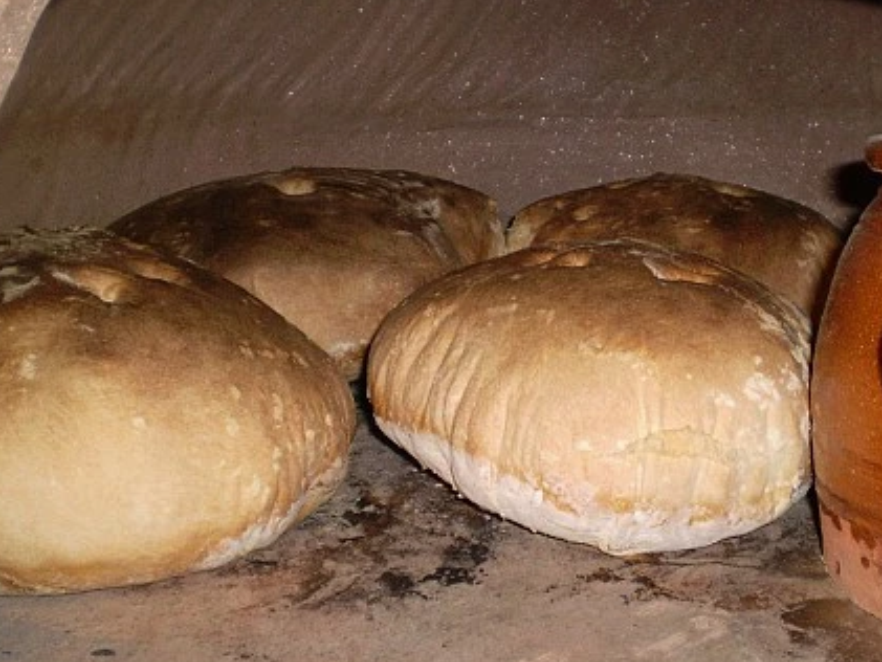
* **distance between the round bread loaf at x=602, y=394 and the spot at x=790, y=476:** 11.9cm
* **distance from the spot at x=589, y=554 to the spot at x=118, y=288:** 29.8cm
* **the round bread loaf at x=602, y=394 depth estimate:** 105.4cm
